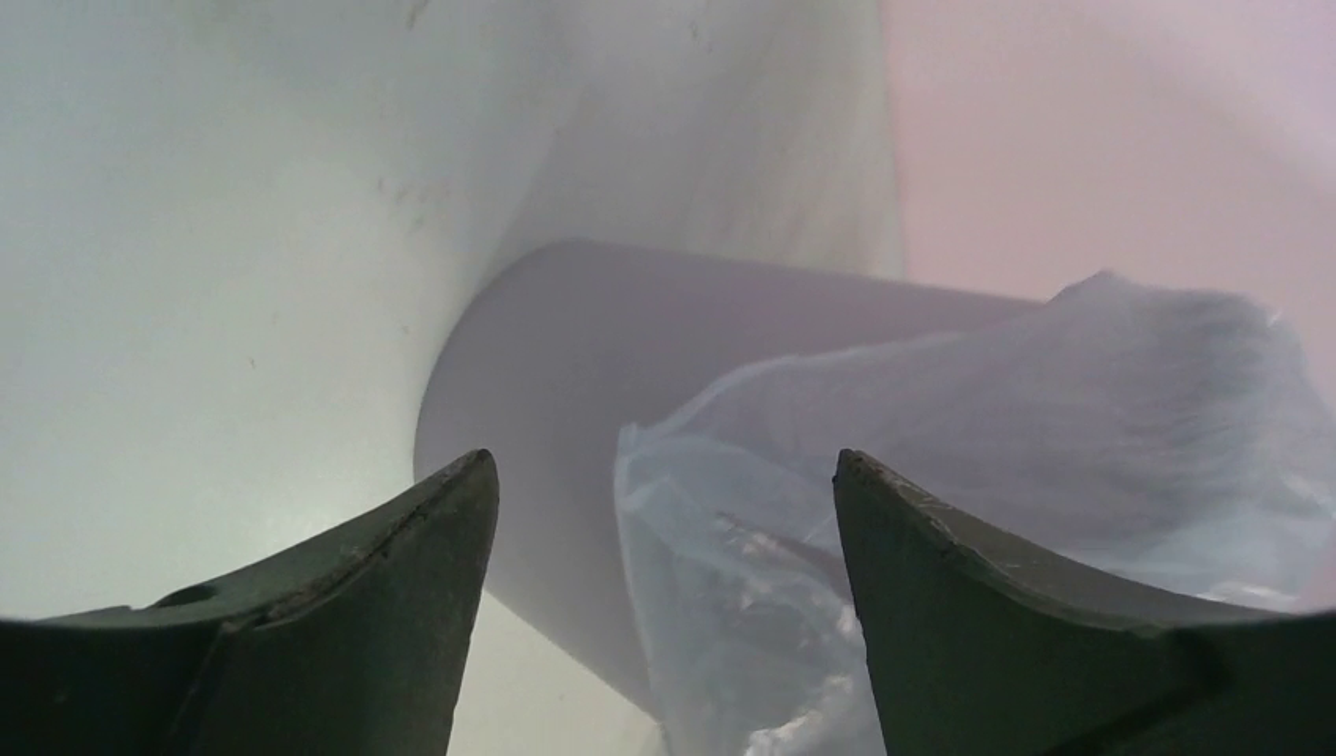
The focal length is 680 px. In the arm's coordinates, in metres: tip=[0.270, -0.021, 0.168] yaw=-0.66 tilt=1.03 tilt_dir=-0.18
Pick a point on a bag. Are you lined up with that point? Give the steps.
Bag: at (977, 426)
Spot straight below the gripper: (278, 316)
Gap right in the picture ≈ 0.068 m
Gap up in the picture ≈ -0.007 m
Picture right, in the arm's axes = (cos(yaw), sin(yaw)) = (cos(-0.66), sin(-0.66)) = (0.790, -0.613)
Picture up, in the arm's axes = (-sin(yaw), cos(yaw)) = (0.613, 0.790)
Move = gap right × picture right + gap up × picture up = 0.068 × (0.790, -0.613) + (-0.007) × (0.613, 0.790) = (0.049, -0.047) m
Target = tip + move = (0.270, -0.021) + (0.049, -0.047) = (0.319, -0.068) m
Distance to move = √(0.049² + (-0.047)²) = 0.068 m
Lined up (within 0.02 m)? 0.068 ≥ 0.02, so no
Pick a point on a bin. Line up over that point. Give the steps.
Bin: at (536, 363)
Spot straight below the gripper: (278, 316)
Gap right in the picture ≈ 0.066 m
Gap up in the picture ≈ -0.030 m
Picture right, in the arm's axes = (cos(yaw), sin(yaw)) = (cos(-0.66), sin(-0.66)) = (0.790, -0.613)
Picture up, in the arm's axes = (-sin(yaw), cos(yaw)) = (0.613, 0.790)
Move = gap right × picture right + gap up × picture up = 0.066 × (0.790, -0.613) + (-0.030) × (0.613, 0.790) = (0.034, -0.064) m
Target = tip + move = (0.270, -0.021) + (0.034, -0.064) = (0.304, -0.085) m
Distance to move = √(0.034² + (-0.064)²) = 0.072 m
Lined up before moving (within 0.02 m)? 0.072 ≥ 0.02, so no
